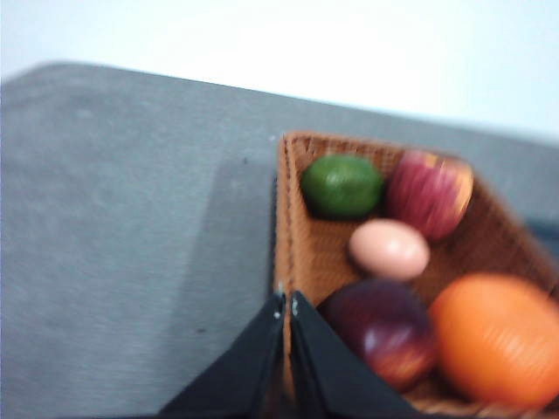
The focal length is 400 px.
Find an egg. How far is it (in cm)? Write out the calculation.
Position in the image: (389, 249)
Edge pixels: (348, 242), (430, 256)
Size in pixels = √((430 − 348)² + (256 − 242)²) = 83 px
Actual size ≈ 6.2 cm
Distance from the camera = focal length × actual size / size in pixels = 400 × 6.2 / 83 = 29.9 cm
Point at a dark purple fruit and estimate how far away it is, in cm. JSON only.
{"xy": [384, 328], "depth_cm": 19.5}
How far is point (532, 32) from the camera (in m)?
0.666
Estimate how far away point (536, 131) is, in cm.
76.9
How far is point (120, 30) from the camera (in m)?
0.655
